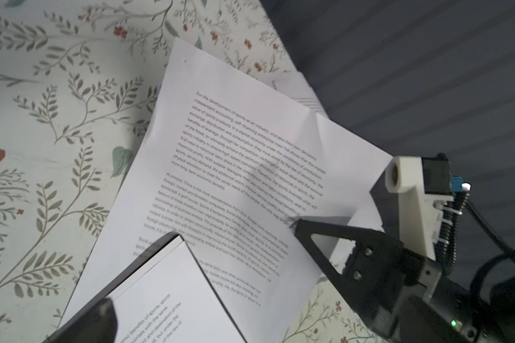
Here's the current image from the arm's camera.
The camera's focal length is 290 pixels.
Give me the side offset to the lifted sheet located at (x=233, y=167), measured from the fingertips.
Left 20 mm
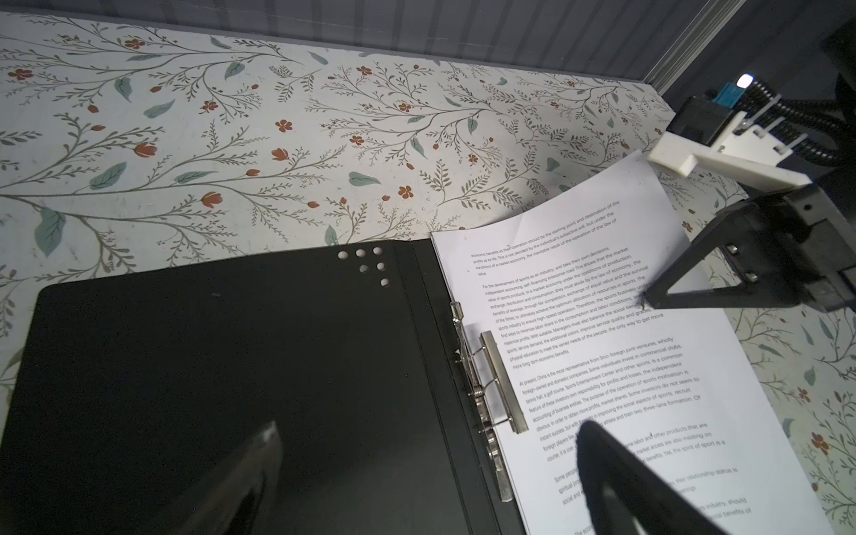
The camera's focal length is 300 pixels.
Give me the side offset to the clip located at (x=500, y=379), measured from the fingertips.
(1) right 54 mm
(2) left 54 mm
1
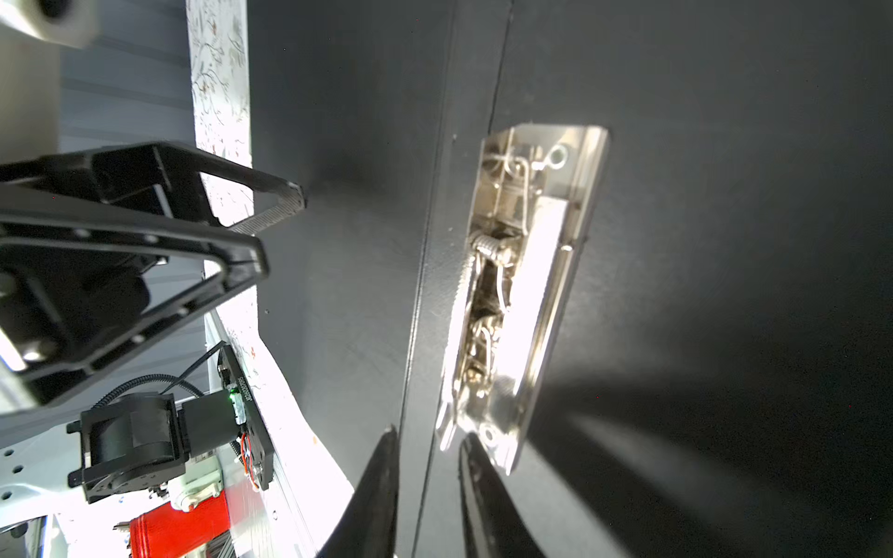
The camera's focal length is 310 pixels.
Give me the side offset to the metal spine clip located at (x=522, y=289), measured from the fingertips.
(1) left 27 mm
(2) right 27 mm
2
